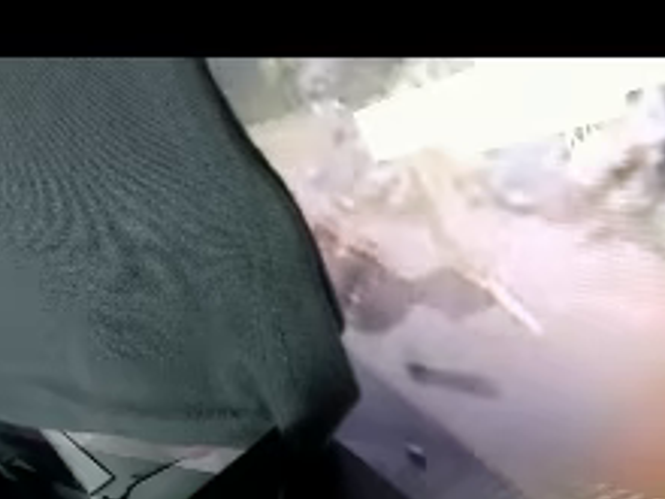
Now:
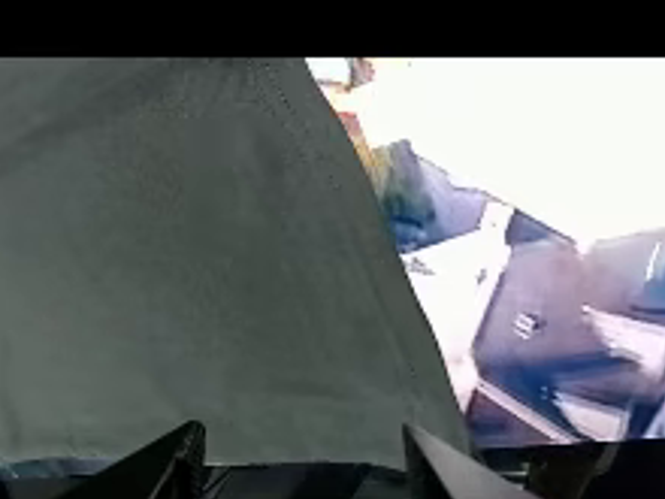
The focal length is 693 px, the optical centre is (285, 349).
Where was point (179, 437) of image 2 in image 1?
on the gripper
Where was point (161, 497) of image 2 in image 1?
on the gripper
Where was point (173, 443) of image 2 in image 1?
on the gripper
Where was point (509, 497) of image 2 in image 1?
on the gripper
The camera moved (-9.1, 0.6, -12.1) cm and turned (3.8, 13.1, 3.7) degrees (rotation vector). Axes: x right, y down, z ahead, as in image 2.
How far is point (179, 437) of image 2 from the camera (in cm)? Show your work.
Same point in image 1: it moves with the camera, so can't triangulate
Depth by eye ≈ 15.2 cm
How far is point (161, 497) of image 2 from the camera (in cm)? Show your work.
Same point in image 1: it moves with the camera, so can't triangulate
Depth by eye ≈ 13.3 cm
